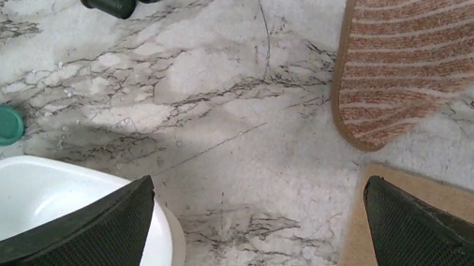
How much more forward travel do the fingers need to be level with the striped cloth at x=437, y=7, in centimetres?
16.8
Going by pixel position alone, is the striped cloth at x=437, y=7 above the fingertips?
yes
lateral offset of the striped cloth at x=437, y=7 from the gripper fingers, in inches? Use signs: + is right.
5.2
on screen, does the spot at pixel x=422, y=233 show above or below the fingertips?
below
